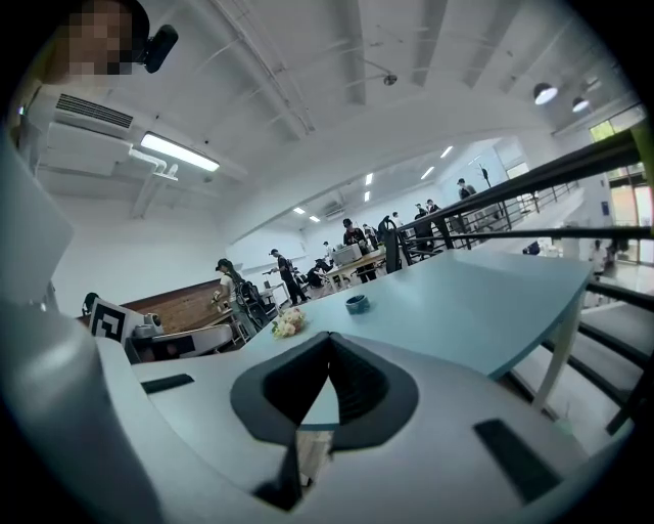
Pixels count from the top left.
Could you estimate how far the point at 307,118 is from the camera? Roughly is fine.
Approximately 2.2 meters.
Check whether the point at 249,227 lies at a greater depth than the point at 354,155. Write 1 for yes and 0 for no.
1
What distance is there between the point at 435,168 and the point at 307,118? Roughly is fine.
Straight line: 4.6 meters.
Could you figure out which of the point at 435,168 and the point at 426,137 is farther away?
The point at 435,168 is the farther one.
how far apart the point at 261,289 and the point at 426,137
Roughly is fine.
About 5.4 meters apart.
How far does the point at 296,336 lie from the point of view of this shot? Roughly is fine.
Maybe 0.6 meters.
